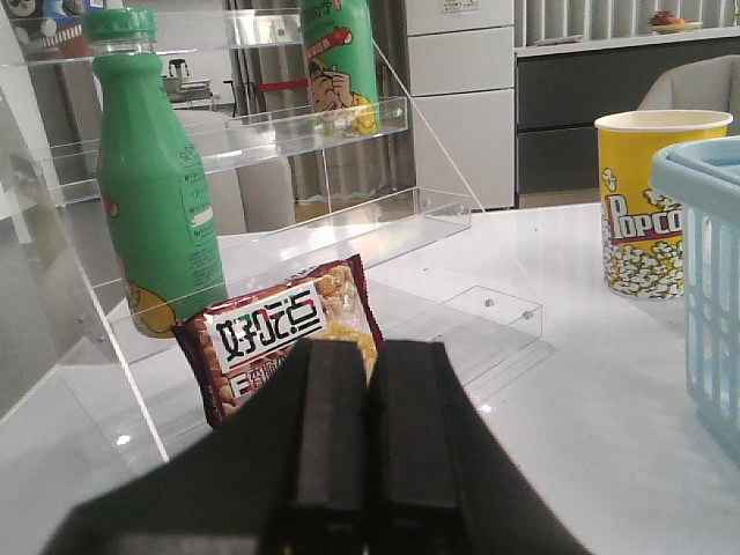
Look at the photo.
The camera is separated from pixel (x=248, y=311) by 36.2 cm.
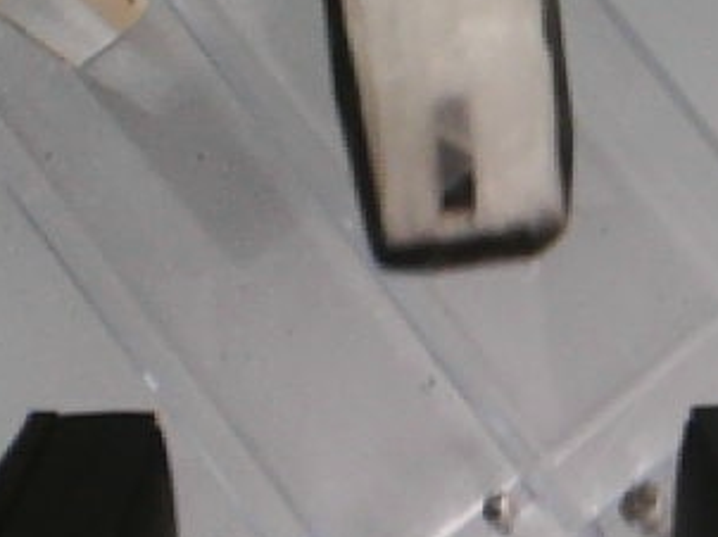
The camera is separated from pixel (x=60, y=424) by 11.2 cm.
